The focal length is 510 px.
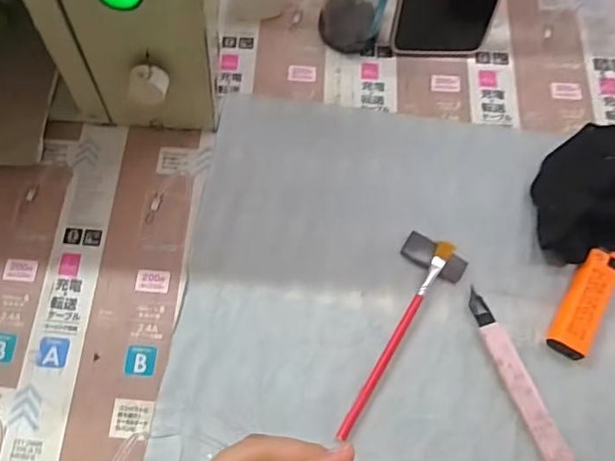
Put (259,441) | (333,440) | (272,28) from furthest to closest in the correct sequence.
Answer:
(272,28) > (333,440) > (259,441)

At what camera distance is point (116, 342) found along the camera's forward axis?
32.8cm

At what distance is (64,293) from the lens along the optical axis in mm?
338

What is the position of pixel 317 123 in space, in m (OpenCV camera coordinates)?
(0.005, -0.085, 0.412)

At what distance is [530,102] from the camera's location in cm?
43.8

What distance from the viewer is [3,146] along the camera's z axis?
37.1cm

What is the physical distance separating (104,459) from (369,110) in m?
0.321

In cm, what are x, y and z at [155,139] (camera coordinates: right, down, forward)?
(-12.2, -7.2, 39.4)

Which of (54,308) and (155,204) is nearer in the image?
(54,308)

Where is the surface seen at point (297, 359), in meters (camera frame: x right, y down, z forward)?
(-0.009, 0.086, 0.338)

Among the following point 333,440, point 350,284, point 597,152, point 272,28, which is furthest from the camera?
point 272,28

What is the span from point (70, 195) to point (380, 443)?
10.99 inches

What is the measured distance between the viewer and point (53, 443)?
30.0 cm

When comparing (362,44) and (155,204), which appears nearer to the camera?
(155,204)

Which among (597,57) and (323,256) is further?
(597,57)

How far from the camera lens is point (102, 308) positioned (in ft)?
1.105

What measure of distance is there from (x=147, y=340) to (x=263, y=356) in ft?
0.260

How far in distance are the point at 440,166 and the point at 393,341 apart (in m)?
0.143

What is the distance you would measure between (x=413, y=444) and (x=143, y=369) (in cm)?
17.8

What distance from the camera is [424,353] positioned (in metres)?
0.347

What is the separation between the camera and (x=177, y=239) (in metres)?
0.364

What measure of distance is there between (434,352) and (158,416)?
186mm

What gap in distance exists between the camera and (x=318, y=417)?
32.4 cm
